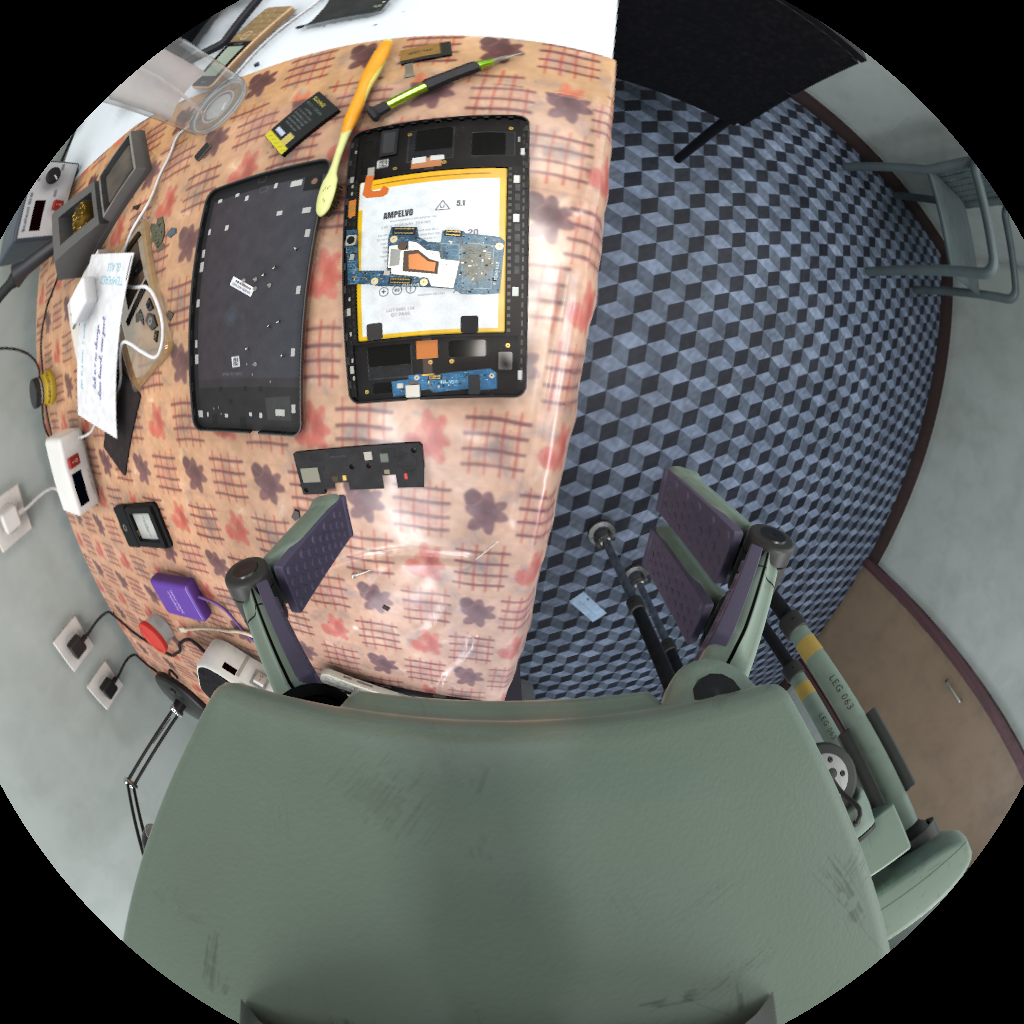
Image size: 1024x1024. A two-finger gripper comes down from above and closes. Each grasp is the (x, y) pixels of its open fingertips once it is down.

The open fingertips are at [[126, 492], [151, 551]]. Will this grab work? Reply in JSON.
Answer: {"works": true}

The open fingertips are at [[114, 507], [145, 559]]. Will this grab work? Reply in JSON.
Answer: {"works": false, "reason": "off_balance"}

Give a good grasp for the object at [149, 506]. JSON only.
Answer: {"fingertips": [[129, 492], [160, 551]]}

